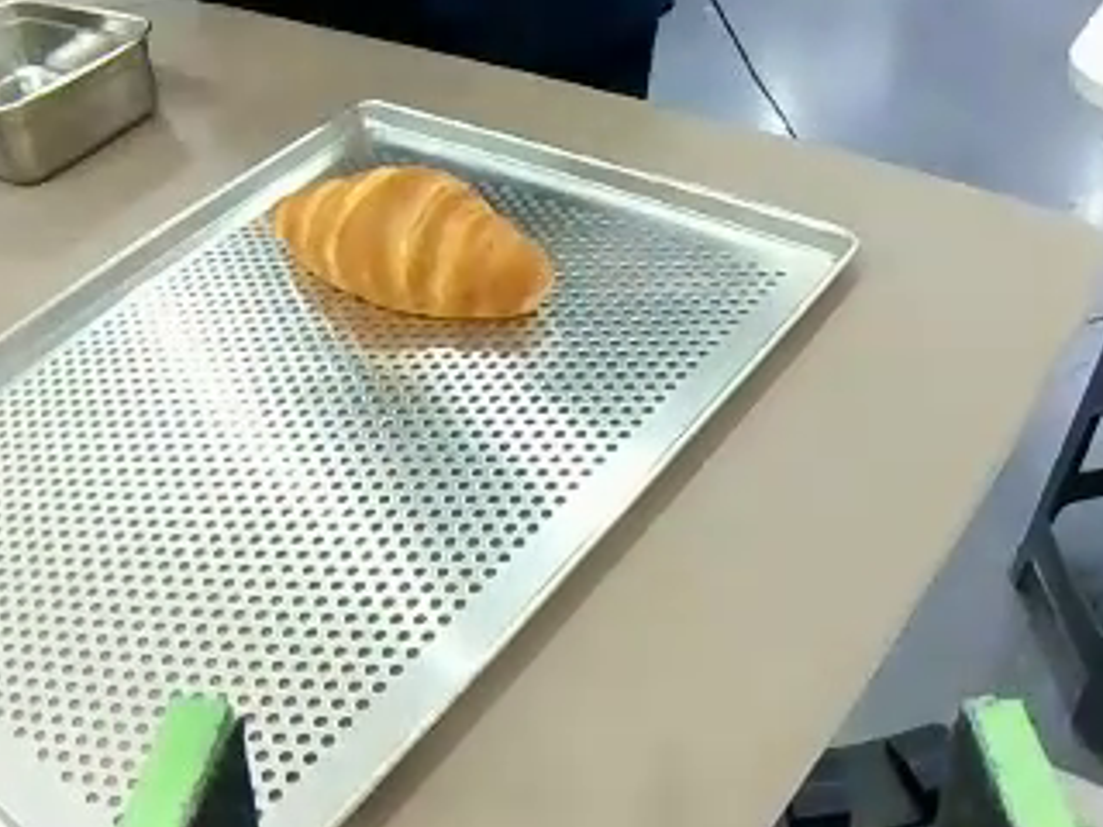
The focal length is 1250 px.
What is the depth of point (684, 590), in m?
0.411
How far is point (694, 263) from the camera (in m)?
0.554
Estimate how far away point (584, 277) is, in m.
0.551
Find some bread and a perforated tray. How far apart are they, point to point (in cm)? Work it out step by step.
Bread: pixel (405, 236), depth ≈ 51.8 cm
Perforated tray: pixel (274, 494), depth ≈ 46.0 cm
Offset across the image ≈ 11.1 cm
Depth offset = 51.8 - 46.0 = 5.8 cm
Straight-line distance = √(offset across the image² + depth offset²) = √(11.1² + 5.8²) = 12.5 cm
